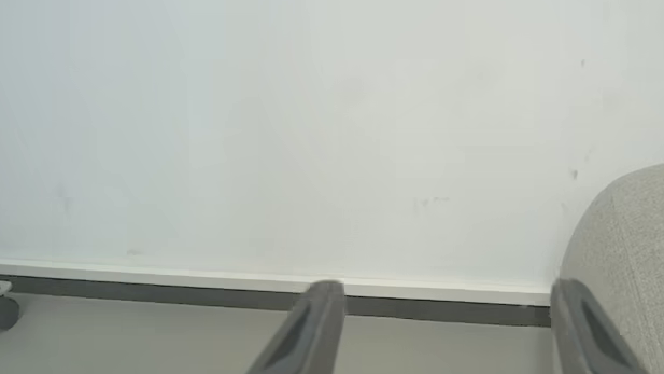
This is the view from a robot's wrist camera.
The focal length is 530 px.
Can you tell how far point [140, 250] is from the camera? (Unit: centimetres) Estimated at 94.5 cm.
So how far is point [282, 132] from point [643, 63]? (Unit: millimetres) I'd say 461 mm.
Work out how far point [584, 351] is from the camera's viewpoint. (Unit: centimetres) Maybe 7.8 cm.
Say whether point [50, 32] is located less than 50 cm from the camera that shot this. no
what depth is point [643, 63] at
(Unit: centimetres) I'd say 55.5 cm.
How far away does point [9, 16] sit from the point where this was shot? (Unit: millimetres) Roughly 834 mm from the viewpoint.
